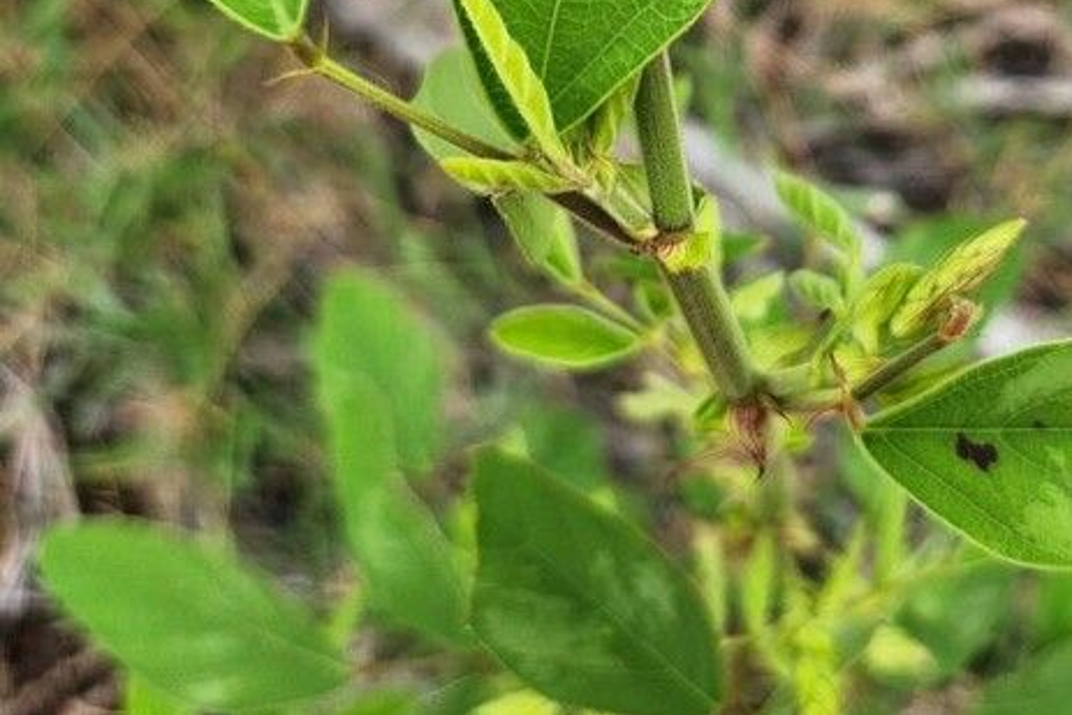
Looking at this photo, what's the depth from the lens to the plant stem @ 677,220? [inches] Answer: roughly 8 inches
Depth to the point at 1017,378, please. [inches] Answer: roughly 9 inches
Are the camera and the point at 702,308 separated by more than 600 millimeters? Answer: nope
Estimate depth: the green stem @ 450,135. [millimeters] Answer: roughly 207 millimeters
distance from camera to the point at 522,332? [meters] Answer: roughly 0.26 meters
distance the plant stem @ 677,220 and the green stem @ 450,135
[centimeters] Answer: roughly 2 centimeters
